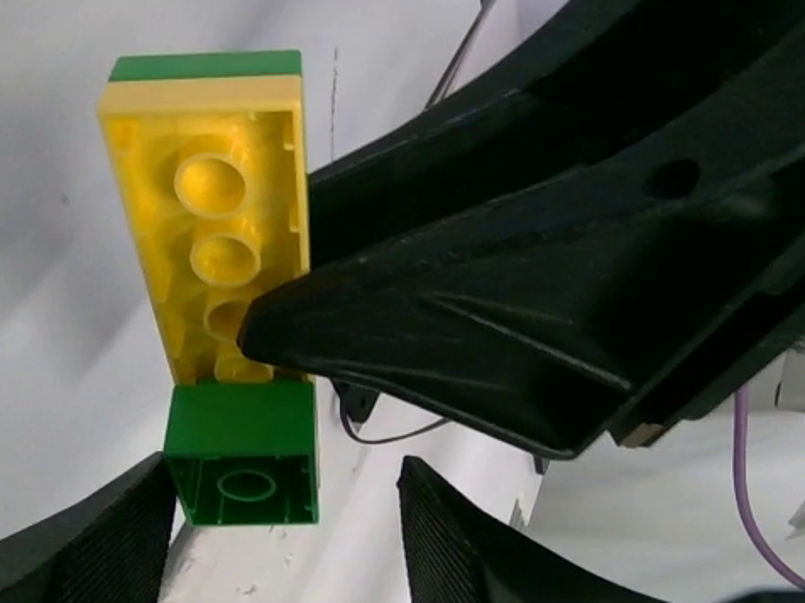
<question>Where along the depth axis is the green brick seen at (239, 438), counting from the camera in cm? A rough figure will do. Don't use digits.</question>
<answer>thirteen centimetres</answer>
